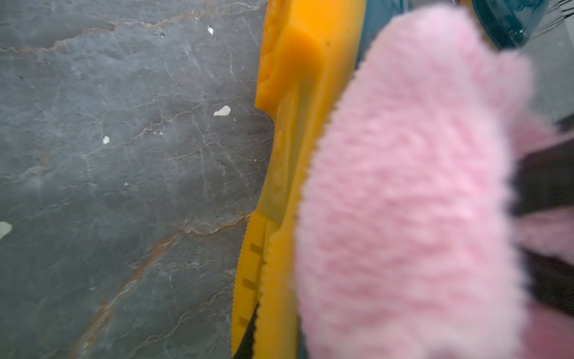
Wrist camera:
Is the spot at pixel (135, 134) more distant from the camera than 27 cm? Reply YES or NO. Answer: NO
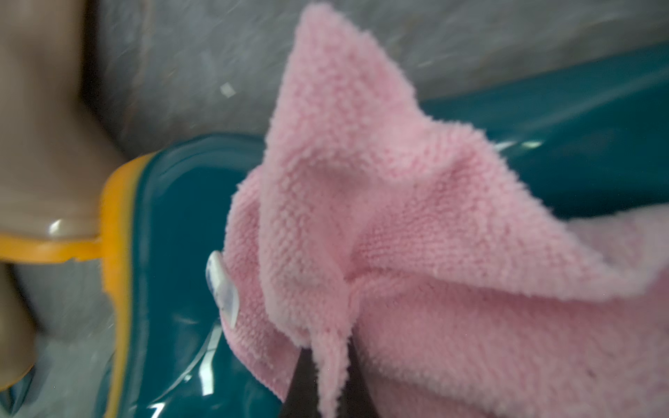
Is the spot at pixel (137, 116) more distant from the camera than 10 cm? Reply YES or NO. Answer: YES
